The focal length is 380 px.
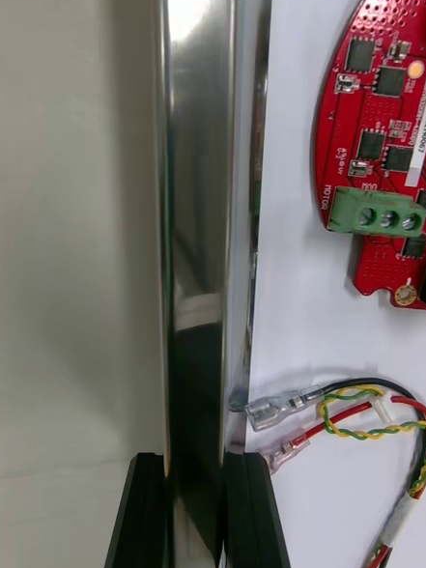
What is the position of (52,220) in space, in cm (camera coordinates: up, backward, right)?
(1.8, -10.4, -4.5)

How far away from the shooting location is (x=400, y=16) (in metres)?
0.099

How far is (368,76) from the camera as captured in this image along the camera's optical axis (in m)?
0.102

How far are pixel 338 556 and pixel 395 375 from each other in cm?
9.4

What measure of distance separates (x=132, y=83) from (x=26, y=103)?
0.027 metres

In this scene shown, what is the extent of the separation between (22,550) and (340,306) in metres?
0.146

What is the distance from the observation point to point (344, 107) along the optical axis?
0.341 ft

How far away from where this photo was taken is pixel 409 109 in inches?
4.21

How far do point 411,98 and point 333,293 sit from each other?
60 millimetres

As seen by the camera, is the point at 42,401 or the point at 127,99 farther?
the point at 42,401

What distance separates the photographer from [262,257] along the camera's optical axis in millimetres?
117

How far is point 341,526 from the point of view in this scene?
0.537 ft

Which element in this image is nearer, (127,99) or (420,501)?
(127,99)

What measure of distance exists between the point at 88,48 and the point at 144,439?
0.392 feet

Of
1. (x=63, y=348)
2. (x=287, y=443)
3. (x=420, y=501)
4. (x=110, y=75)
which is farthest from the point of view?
(x=420, y=501)

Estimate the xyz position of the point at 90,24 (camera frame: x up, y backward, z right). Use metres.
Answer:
(0.064, -0.091, -0.030)

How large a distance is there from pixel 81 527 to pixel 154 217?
0.391 ft

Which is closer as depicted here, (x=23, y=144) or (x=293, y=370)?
(x=23, y=144)

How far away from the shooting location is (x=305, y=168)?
11.1 cm

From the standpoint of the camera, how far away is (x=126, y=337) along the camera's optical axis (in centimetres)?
11.9

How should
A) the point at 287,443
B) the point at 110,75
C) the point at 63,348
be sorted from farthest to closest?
the point at 287,443 > the point at 63,348 > the point at 110,75

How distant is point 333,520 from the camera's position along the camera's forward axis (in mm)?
161

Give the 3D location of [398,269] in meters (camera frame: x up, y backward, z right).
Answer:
(0.005, -0.121, 0.058)
